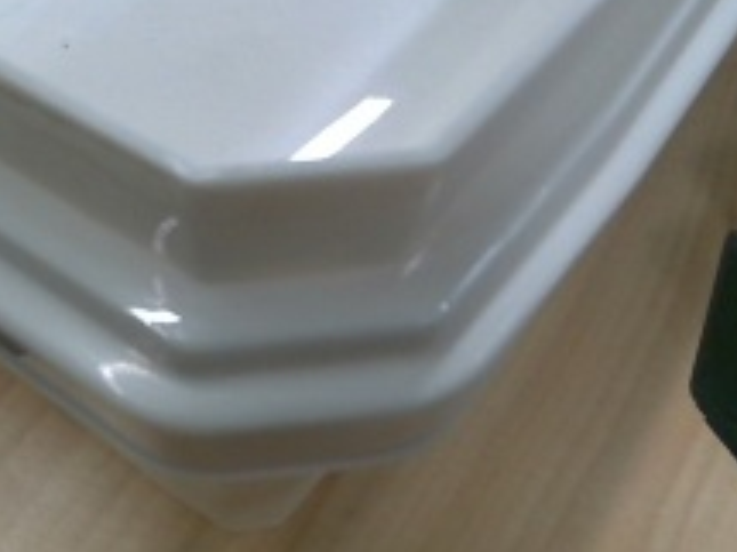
The distance between the lens and pixel [169, 108] is 139 mm.
The distance between the lens and pixel [536, 519] is 178 mm.
The distance between the lens and pixel [677, 327] is 206 mm.
The distance between the lens and pixel [197, 12] is 156 mm.
The distance between the lens and pixel [306, 80] is 145 mm.
The distance between the lens and pixel [313, 97] is 142 mm.
